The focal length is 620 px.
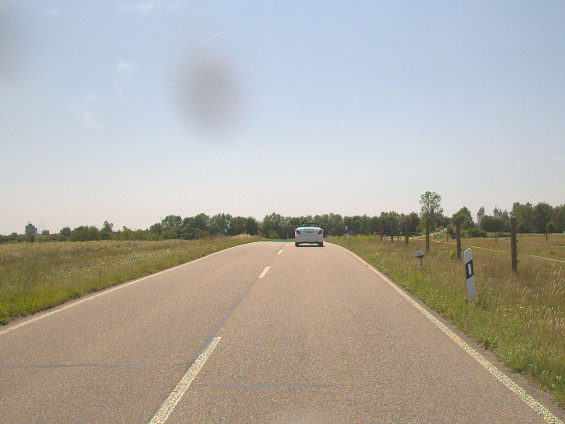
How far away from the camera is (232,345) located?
7332 mm

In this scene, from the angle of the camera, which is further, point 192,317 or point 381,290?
point 381,290

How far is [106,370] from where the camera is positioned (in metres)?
6.32

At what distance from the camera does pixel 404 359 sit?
6531mm

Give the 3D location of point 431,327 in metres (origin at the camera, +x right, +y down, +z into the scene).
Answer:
(2.07, 1.54, 8.57)

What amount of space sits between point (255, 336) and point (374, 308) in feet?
9.67

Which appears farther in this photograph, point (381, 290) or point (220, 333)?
point (381, 290)

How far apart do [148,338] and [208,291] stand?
15.8 ft

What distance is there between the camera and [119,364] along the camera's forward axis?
6.50 meters

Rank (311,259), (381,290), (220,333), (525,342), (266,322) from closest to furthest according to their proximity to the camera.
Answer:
(525,342)
(220,333)
(266,322)
(381,290)
(311,259)

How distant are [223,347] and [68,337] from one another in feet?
7.03

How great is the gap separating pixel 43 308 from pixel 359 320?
5409 millimetres

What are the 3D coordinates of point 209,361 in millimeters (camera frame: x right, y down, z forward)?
(-761, 1490, 6559)

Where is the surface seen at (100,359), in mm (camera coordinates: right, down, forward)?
(-1952, 1509, 6815)

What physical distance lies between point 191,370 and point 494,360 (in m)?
3.19

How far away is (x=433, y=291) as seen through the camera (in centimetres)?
1132

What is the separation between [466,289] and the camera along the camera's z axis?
1006 cm

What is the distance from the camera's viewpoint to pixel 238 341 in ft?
24.8

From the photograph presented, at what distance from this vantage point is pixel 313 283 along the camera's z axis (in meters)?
13.9

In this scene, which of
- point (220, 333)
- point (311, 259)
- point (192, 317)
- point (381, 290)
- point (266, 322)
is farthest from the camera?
point (311, 259)

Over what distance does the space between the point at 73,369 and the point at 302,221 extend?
106 feet

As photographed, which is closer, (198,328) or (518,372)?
(518,372)

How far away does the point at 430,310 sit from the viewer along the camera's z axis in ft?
32.9
